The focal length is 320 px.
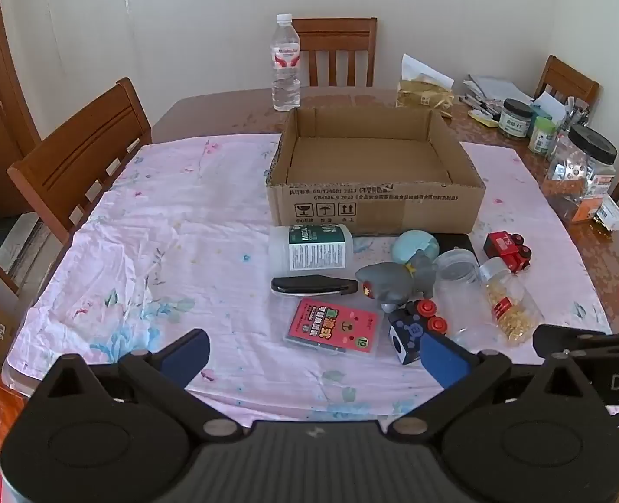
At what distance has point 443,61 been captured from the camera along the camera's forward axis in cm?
122.0

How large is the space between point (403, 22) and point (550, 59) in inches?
29.82

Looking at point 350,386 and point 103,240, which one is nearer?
point 350,386

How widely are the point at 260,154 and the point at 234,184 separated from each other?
0.306ft

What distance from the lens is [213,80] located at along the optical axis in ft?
4.336

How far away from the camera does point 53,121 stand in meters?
1.370

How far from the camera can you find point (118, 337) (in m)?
0.298

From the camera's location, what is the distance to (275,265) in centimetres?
31.3

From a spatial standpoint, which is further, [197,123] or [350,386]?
[197,123]

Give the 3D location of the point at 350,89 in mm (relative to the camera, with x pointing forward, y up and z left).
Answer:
(753, 416, -104)

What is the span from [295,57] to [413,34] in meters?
0.931

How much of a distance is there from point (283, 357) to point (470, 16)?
1.554m

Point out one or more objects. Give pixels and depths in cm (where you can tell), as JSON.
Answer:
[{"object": "blue egg", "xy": [416, 244], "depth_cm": 34.8}, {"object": "empty cardboard box", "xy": [375, 207], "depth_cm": 35.2}, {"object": "water bottle", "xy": [285, 64]}, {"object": "capsule bottle", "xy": [509, 303], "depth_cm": 26.7}, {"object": "grey shark toy", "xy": [394, 283], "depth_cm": 29.3}, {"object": "clear jar", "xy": [459, 290]}]

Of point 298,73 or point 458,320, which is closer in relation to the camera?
point 458,320

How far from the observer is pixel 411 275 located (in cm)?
30.1

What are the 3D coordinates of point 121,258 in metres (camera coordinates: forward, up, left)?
(0.373, -0.008, 0.246)

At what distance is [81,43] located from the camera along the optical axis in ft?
3.526

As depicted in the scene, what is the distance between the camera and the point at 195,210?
428 millimetres
